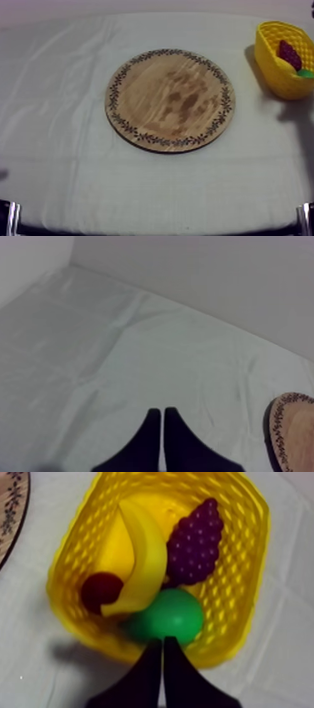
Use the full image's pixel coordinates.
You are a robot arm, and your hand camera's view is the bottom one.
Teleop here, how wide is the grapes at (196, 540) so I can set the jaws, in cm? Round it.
about 6 centimeters
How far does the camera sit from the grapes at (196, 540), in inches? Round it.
about 11 inches
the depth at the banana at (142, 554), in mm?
about 265 millimeters
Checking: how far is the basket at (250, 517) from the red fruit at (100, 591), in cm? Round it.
about 18 centimeters
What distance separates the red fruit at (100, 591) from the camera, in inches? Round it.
about 9 inches
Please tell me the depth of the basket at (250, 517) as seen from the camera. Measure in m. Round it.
about 0.26 meters
